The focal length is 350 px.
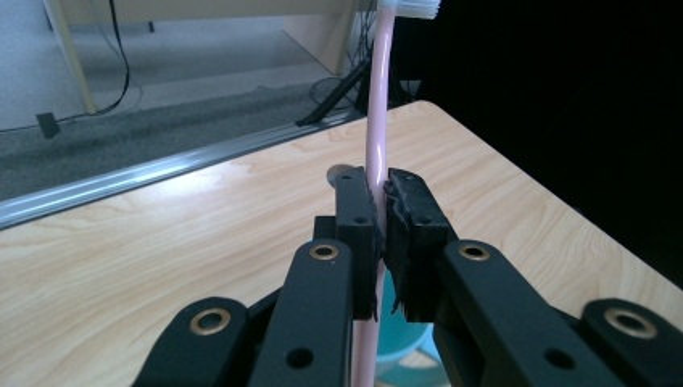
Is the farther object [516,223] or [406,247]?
[516,223]

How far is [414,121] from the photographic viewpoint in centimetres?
53.8

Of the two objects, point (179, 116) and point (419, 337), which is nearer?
point (419, 337)

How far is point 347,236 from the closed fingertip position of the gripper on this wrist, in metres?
0.037

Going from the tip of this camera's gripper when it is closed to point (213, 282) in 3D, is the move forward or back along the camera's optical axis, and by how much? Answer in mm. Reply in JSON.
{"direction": "forward", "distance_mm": 180}

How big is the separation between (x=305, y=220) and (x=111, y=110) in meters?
1.326

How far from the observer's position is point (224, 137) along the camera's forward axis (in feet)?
4.485

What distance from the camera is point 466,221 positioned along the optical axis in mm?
413

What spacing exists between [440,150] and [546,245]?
0.183 m

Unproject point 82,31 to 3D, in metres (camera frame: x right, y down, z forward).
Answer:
(-1.220, -0.765, 1.634)

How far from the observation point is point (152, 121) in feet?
4.387

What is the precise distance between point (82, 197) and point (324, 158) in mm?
284

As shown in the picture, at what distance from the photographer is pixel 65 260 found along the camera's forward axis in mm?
279

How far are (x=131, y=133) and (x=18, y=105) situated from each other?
395mm

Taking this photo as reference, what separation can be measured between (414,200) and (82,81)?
4.980 feet

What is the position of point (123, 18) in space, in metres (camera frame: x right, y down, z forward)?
(-0.753, -0.603, 1.194)

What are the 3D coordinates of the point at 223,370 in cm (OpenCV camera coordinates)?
(-1.7, 2.5, 5.0)

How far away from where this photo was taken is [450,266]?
7.0 centimetres

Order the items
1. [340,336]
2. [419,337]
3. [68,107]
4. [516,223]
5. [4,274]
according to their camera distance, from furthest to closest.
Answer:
1. [68,107]
2. [516,223]
3. [4,274]
4. [419,337]
5. [340,336]

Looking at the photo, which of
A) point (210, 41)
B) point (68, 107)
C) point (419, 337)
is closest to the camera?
point (419, 337)

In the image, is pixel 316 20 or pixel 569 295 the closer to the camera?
pixel 569 295

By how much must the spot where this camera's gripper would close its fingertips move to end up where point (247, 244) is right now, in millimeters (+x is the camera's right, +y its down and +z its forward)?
(-98, 40, 212)

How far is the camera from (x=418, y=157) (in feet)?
1.567

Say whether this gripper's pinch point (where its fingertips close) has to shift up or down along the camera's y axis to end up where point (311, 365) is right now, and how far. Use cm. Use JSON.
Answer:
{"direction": "down", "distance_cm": 1.6}

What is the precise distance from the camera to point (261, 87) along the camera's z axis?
1665 mm

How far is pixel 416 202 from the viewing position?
0.085 meters

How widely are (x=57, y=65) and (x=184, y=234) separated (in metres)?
1.616
